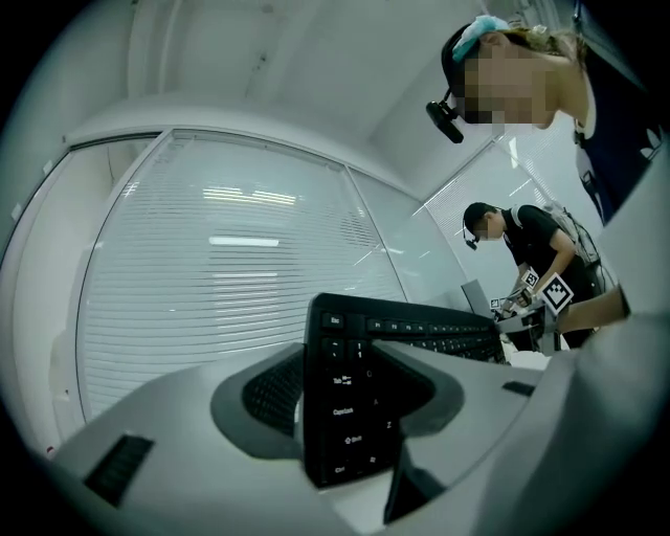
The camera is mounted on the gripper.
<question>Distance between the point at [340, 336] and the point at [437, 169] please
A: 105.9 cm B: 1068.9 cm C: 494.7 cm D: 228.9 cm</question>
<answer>D</answer>
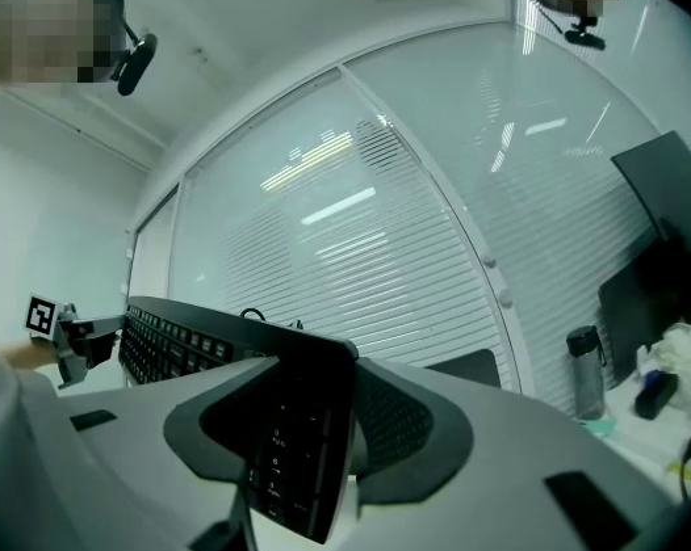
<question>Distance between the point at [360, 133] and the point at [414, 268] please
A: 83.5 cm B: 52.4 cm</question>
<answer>B</answer>
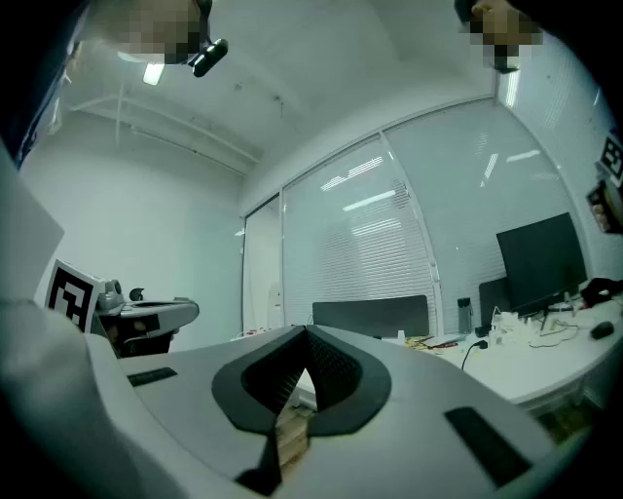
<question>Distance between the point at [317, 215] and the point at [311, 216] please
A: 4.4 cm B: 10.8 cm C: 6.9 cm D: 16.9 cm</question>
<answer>C</answer>
